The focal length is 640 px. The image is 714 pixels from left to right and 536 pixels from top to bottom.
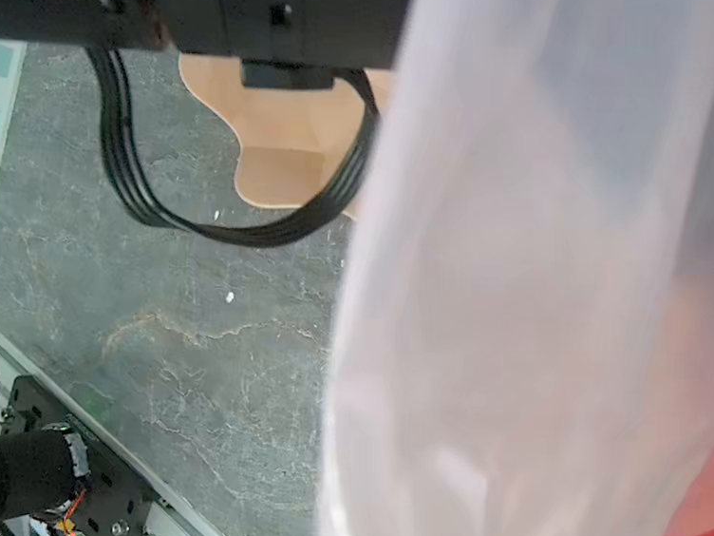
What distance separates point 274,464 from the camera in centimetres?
46.4

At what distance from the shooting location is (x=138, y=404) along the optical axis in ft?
1.836

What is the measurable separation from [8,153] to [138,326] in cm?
25.1

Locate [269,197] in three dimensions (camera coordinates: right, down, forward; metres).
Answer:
(-0.047, -0.037, 0.400)

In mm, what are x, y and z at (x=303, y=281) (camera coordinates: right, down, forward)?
(-32, 10, 458)

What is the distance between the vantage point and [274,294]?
474 mm

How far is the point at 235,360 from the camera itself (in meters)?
0.494

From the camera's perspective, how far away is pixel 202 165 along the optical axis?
529 mm

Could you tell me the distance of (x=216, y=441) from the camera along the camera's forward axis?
1.643 feet

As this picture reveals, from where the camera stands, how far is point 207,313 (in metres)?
0.516

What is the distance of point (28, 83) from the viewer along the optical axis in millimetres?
690

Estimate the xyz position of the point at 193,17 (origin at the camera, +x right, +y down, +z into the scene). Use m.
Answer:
(-0.023, -0.035, 0.108)

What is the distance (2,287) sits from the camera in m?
0.697
